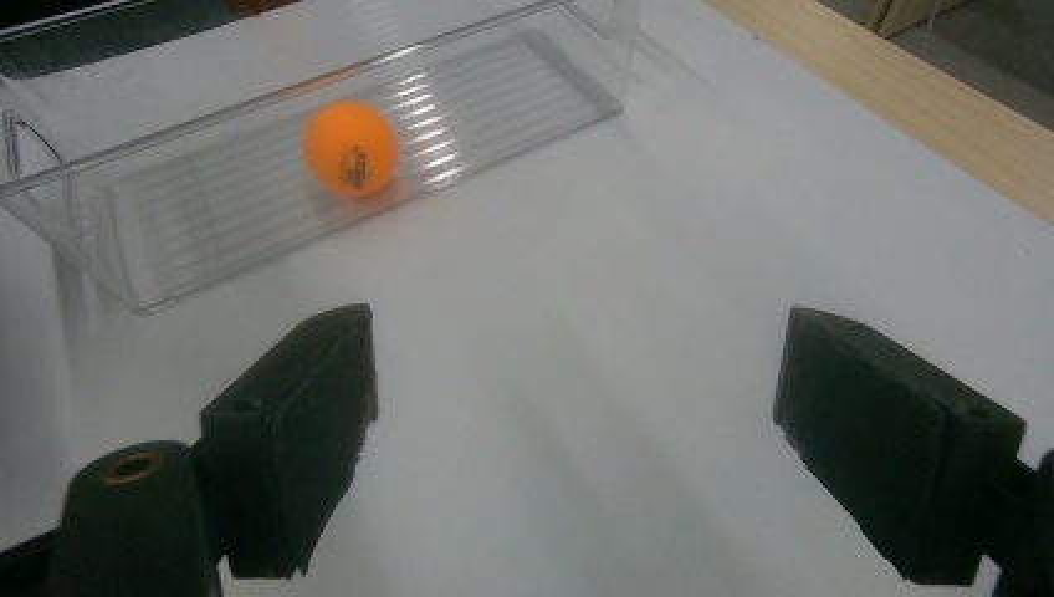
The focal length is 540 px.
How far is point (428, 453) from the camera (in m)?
0.190
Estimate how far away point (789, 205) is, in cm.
25.1
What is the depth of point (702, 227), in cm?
24.5
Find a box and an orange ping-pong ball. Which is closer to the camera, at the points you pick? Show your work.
Box: pixel (162, 93), depth ≈ 29.8 cm
Orange ping-pong ball: pixel (349, 135), depth ≈ 22.7 cm
Depths: 22.7 < 29.8
Answer: orange ping-pong ball
